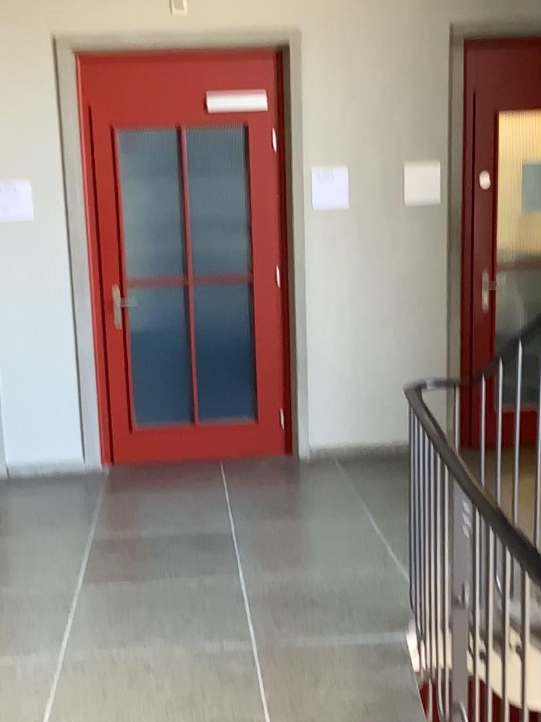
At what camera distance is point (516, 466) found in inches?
137

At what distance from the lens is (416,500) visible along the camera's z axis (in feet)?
12.0

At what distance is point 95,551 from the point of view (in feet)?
16.0

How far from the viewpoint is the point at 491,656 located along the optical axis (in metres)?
2.32

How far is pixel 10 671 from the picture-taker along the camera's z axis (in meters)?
3.60

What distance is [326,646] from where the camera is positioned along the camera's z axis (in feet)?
12.5
